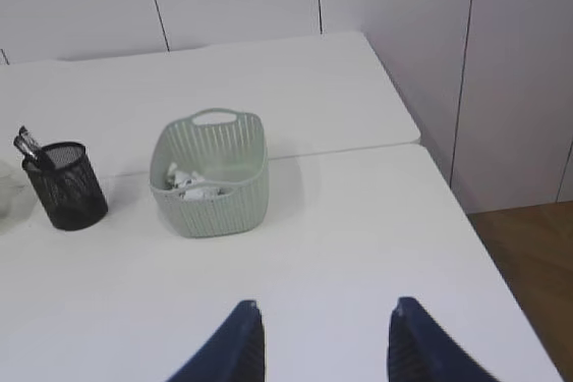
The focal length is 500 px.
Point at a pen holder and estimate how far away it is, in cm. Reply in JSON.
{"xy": [68, 189], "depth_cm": 68.2}
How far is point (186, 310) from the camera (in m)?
0.587
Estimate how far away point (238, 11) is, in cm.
122.0
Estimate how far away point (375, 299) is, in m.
0.580
